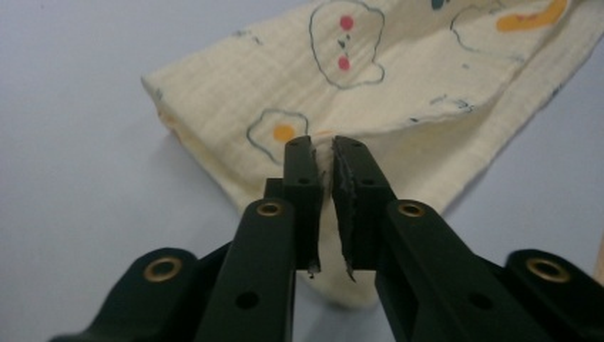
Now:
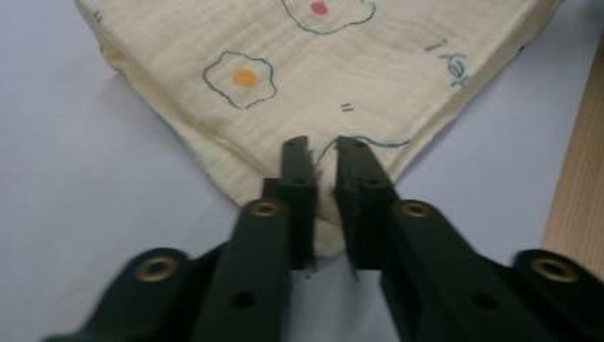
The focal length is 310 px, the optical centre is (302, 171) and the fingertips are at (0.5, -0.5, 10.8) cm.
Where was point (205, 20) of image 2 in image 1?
[247, 84]
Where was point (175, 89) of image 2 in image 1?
[222, 151]
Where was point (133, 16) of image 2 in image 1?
[186, 90]
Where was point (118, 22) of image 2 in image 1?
[175, 96]
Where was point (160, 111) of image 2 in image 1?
[207, 169]
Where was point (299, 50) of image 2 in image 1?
[328, 104]
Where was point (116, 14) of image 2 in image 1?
[173, 90]
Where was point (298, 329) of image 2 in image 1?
out of view
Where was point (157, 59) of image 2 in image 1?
[206, 126]
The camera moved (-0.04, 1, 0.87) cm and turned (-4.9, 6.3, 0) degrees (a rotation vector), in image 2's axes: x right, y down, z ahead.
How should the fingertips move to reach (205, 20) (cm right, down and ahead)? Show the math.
In image 1: (247, 84)
Lens distortion: small
Corrected for the turn = (247, 84) rotated by (4.9, -6.3, 0) degrees = (209, 52)
Shift in y = 52 - 20 = 32 px
Pixels from centre = 52 - 171 = -119 px
Depth = (focal length * move down - pixels from centre * move ahead) / shift = (310 * 1 - (-119) * 0.87) / 32 = (310 - (-103.53)) / 32 = 413.53 / 32 = 12.9 cm
Right of the camera = (x - centre x) * depth / focal length = (205 - 302) * 12.9 / 310 = -4.0 cm
Down from the camera = (y - centre y) * depth / focal length = (20 - 171) * 12.9 / 310 = -6.3 cm
Offset = (right, down, depth) - fingertips = (-4.0, -6.3, 12.9) - (0.5, -0.5, 10.8) = (-4.5, -5.8, 2.1) cm
Between the fingers? no
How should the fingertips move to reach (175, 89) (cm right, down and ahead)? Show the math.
In image 1: (222, 151)
Lens distortion: small
Corrected for the turn = (222, 151) rotated by (4.9, -6.3, 0) degrees = (183, 123)
Shift in y = 123 - 89 = 34 px
Pixels from centre = 123 - 171 = -48 px
Depth = (focal length * move down - pixels from centre * move ahead) / shift = (310 * 1 - (-48) * 0.87) / 34 = (310 - (-41.76)) / 34 = 351.76 / 34 = 10.3 cm
Right of the camera = (x - centre x) * depth / focal length = (175 - 302) * 10.3 / 310 = -4.2 cm
Down from the camera = (y - centre y) * depth / focal length = (89 - 171) * 10.3 / 310 = -2.7 cm
Offset = (right, down, depth) - fingertips = (-4.2, -2.7, 10.3) - (0.5, -0.5, 10.8) = (-4.7, -2.2, -0.5) cm
Between the fingers? no
